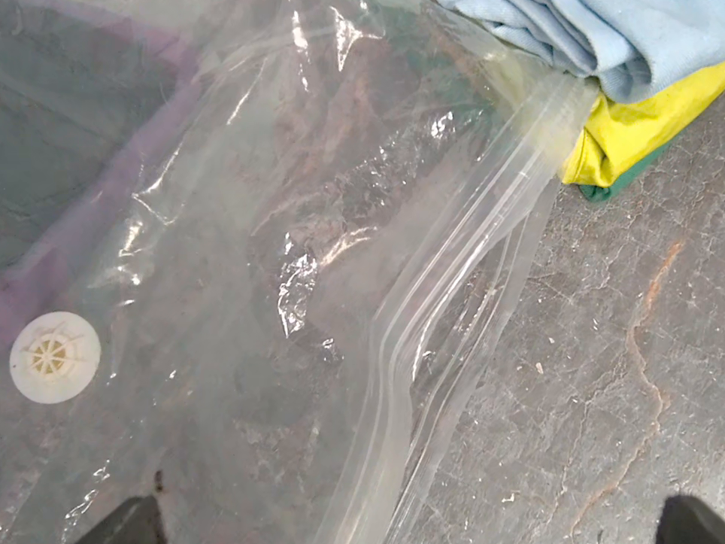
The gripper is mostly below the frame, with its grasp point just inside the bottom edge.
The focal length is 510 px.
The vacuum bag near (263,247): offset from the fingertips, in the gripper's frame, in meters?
0.095 m to the left; 0.074 m down; 0.258 m forward

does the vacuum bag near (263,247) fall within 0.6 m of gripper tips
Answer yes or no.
yes

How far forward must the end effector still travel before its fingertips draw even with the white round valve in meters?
0.205 m

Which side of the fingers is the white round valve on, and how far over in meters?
0.227 m to the left

